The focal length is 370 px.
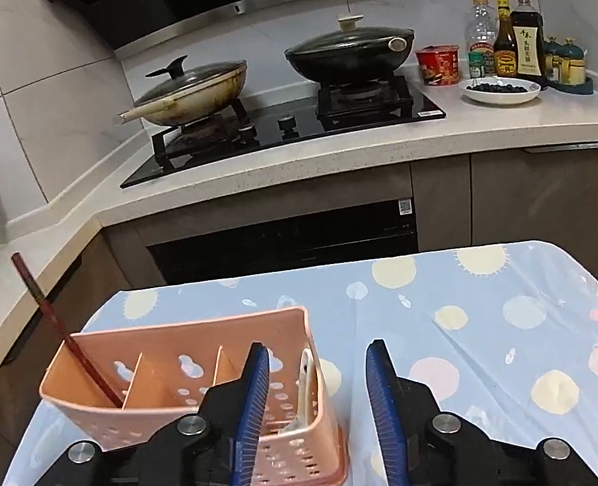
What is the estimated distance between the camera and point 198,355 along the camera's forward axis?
236mm

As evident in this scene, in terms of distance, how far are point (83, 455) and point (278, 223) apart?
27.37 inches

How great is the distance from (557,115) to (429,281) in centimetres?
54.3

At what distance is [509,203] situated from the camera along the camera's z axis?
67.5cm

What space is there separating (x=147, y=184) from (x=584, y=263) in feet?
3.529

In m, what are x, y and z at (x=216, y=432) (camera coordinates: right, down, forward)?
(-0.020, 0.044, 0.078)

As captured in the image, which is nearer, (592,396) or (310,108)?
(592,396)

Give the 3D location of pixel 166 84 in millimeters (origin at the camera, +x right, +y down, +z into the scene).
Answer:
(-340, -406, 850)

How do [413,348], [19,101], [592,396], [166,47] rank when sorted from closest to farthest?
[592,396]
[413,348]
[19,101]
[166,47]

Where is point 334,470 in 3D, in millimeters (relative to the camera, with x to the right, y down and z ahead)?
(24, 163, 231)

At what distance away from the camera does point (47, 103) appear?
2.489 ft

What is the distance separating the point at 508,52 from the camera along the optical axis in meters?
0.810

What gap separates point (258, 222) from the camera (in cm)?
74.9

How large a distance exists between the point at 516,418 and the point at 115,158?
1.169 meters

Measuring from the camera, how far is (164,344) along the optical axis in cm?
23.3

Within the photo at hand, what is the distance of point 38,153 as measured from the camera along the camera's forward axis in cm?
73.3

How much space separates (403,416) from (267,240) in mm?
705

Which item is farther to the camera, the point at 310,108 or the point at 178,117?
the point at 310,108

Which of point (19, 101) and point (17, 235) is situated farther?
point (17, 235)

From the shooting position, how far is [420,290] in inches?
15.36

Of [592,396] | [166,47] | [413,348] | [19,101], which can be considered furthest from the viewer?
[166,47]

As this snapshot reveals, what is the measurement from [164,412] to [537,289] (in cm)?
37.8

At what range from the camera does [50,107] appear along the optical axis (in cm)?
77.0
